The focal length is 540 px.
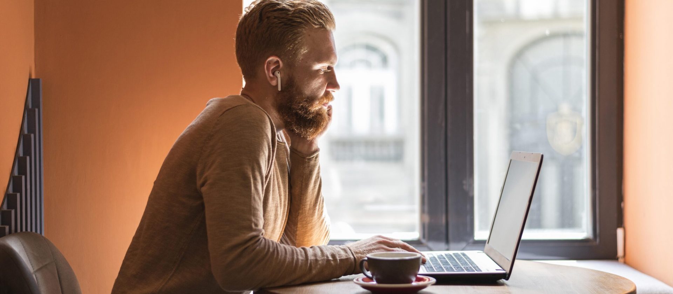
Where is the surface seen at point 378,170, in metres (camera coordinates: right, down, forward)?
(0.17, 0.10, 2.26)

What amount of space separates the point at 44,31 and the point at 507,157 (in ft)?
5.87

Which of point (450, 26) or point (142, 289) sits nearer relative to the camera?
point (142, 289)

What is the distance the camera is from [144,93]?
1.90 metres

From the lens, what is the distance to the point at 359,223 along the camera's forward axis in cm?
226

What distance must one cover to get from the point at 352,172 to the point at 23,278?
4.22 feet

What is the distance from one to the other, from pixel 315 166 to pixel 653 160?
1.25 m

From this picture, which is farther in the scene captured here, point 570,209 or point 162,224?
point 570,209

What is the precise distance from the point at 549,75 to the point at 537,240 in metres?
0.68

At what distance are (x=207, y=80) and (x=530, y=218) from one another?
140 centimetres

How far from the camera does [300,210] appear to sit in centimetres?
153

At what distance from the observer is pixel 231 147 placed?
1.06 m

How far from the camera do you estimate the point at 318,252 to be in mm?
1122

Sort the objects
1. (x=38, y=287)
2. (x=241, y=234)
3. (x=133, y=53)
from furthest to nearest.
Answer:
(x=133, y=53)
(x=38, y=287)
(x=241, y=234)

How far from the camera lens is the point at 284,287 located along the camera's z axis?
1.07 m

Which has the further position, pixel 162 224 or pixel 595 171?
pixel 595 171

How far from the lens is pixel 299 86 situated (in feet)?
4.44

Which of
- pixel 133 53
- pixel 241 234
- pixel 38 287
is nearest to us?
pixel 241 234

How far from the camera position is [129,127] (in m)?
1.90

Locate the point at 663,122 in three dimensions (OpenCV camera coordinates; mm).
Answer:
(1117, -85, 1859)

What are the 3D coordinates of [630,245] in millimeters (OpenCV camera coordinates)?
(1144, 383, 2115)

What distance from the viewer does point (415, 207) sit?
2.24 m

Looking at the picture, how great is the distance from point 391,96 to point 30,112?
1308 millimetres
